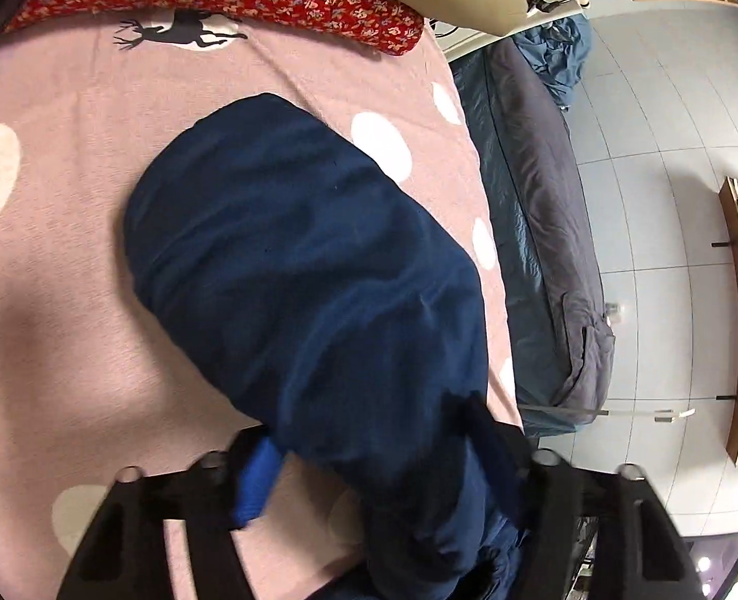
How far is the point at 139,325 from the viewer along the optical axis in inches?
4.92

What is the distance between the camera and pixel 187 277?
0.091 metres

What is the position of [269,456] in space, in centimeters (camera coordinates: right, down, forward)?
(-3.3, 5.0, 9.0)

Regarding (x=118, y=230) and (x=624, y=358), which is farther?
(x=624, y=358)

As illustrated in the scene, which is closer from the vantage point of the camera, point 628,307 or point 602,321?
point 602,321

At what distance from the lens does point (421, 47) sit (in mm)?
319

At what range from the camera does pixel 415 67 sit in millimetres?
300

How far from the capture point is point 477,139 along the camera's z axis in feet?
3.078

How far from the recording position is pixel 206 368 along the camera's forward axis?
9.8 centimetres

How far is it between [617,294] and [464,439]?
5.068ft

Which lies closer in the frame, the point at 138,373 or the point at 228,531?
the point at 228,531

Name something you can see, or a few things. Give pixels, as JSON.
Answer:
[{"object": "pink dotted bedspread", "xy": [49, 327]}]

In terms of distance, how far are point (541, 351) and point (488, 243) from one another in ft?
1.860

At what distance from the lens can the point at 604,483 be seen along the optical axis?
57 mm

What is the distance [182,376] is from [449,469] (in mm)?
132

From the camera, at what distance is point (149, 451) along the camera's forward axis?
118mm

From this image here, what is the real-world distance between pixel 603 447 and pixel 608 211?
1.177 meters

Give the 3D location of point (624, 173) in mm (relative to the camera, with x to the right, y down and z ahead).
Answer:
(1269, -661, 1109)
